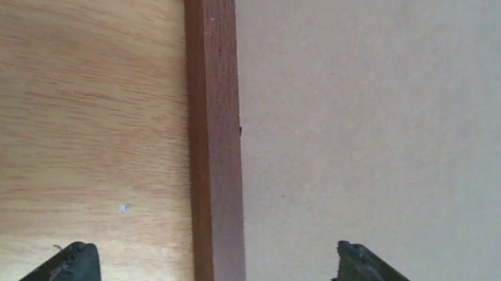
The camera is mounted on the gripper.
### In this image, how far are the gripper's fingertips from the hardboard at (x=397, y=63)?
The hardboard is 7.5in away.

